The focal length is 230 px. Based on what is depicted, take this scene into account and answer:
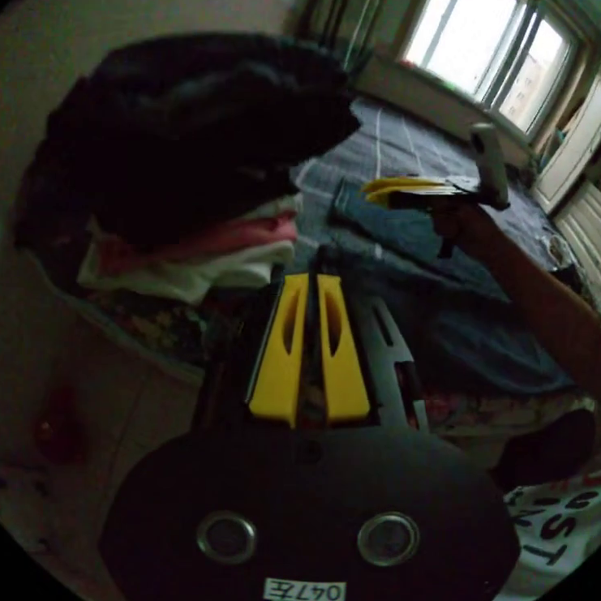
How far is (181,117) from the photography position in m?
0.16

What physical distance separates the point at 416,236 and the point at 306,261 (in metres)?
0.36

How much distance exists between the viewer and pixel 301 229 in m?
0.48

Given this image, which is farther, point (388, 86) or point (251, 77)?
point (388, 86)

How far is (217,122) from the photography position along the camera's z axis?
0.19 meters

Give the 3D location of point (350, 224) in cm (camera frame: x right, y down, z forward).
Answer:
(12.3, -18.5, 53.4)

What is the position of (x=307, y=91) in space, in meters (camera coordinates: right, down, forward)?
(0.006, -0.261, 0.213)

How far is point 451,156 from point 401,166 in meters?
1.05

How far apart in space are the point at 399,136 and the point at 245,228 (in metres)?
1.46

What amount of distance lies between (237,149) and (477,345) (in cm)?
60.2

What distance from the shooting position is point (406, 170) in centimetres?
85.6

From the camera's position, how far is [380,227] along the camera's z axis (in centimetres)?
55.7

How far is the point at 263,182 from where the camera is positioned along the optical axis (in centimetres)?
34.3

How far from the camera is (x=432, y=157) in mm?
1131

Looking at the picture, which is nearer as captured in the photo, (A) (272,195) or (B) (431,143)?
(A) (272,195)

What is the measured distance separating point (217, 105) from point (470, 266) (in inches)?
28.85

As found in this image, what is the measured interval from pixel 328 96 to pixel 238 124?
0.435 ft

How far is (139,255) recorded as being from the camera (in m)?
0.29

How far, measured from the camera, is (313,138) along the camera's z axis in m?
0.28

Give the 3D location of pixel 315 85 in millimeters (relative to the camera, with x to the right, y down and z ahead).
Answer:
(16, -273, 212)

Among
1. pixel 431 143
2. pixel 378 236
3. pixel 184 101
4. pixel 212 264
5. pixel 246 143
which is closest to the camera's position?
pixel 184 101

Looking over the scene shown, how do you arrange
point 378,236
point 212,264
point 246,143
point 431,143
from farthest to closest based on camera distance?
point 431,143
point 378,236
point 212,264
point 246,143

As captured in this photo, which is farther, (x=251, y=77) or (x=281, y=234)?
(x=281, y=234)
